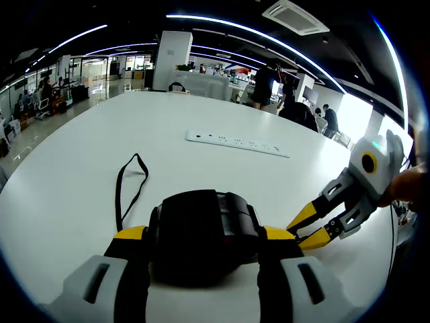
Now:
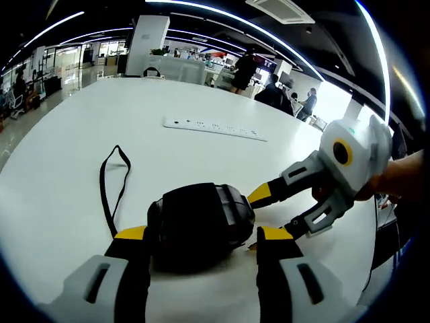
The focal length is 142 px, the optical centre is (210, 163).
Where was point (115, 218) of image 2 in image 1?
[124, 221]
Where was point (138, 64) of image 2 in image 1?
[164, 79]
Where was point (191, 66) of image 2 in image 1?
[217, 83]
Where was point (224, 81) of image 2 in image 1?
[249, 98]
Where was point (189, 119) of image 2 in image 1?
[211, 133]
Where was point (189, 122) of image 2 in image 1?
[211, 136]
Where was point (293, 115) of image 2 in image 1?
[318, 131]
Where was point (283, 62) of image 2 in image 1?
[305, 77]
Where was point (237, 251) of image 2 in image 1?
[246, 268]
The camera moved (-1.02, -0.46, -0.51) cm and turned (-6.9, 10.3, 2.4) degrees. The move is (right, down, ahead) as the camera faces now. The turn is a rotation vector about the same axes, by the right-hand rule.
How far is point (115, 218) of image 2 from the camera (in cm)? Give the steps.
Same point in image 1: (124, 221)
Lens distortion: too large to triangulate
Depth by eye ≈ 12.5 cm
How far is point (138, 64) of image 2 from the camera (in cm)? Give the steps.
Same point in image 1: (164, 79)
Lens distortion: too large to triangulate
Depth by eye ≈ 347.8 cm
